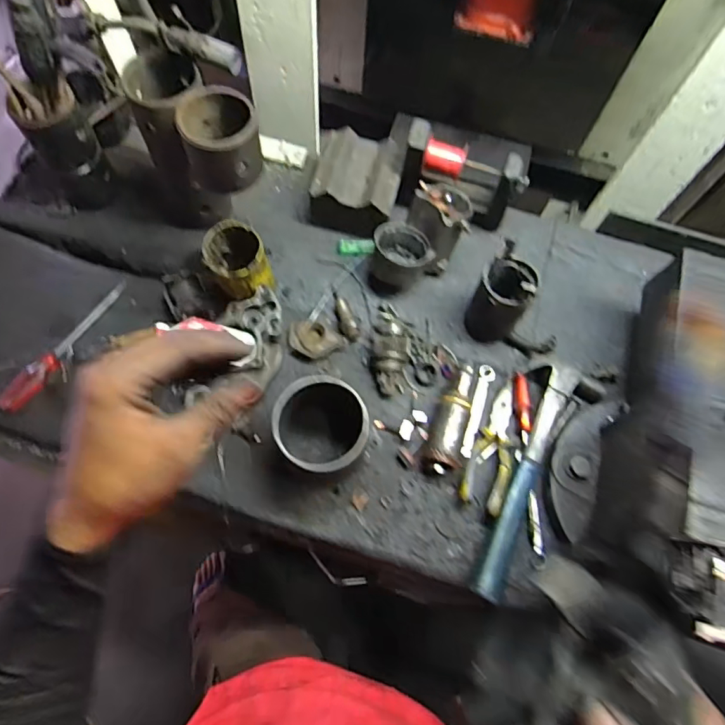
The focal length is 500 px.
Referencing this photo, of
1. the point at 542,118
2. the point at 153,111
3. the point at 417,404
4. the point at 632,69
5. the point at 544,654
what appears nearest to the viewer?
the point at 544,654

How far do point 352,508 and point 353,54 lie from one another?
1050 millimetres

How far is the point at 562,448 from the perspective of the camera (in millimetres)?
657

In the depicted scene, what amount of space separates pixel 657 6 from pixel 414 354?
31.27 inches

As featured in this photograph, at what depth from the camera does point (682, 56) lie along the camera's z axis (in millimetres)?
942

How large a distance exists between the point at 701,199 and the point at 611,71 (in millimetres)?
412

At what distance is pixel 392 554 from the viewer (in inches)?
24.89

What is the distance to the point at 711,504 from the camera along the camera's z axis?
402 millimetres

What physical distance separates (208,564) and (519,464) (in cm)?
102.6

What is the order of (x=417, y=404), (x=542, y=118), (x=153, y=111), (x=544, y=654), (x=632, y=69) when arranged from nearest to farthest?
(x=544, y=654)
(x=153, y=111)
(x=417, y=404)
(x=632, y=69)
(x=542, y=118)

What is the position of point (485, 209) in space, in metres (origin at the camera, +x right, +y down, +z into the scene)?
(0.188, -0.234, 0.773)

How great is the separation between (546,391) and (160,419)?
1.775 feet

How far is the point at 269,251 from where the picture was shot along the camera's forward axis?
0.777 m

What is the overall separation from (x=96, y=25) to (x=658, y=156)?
0.840 meters

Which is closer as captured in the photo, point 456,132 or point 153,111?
point 153,111

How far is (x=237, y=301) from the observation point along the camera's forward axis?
70.4cm

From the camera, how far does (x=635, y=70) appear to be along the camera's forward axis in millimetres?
1007

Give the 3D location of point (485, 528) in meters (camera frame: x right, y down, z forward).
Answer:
(0.156, 0.211, 0.639)

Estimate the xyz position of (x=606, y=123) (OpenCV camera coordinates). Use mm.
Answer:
(544, -531, 1123)

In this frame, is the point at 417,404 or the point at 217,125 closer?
the point at 217,125

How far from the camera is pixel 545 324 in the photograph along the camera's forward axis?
772 mm

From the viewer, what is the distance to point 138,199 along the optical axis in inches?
30.96

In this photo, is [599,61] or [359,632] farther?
[359,632]
